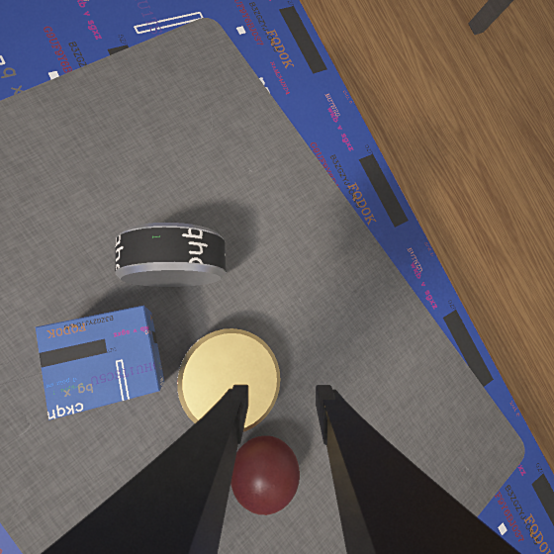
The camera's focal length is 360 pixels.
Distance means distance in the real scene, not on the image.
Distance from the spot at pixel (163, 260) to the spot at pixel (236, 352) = 0.10 m
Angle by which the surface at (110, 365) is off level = 0 degrees
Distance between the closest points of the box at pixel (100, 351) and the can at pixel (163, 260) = 0.02 m
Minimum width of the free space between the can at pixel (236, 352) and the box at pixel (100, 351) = 0.01 m
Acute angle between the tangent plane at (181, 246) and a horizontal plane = 10 degrees
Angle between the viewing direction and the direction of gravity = 18 degrees
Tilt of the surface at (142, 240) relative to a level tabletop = 26 degrees
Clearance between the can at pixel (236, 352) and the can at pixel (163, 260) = 0.04 m
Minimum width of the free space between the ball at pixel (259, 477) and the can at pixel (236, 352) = 0.01 m
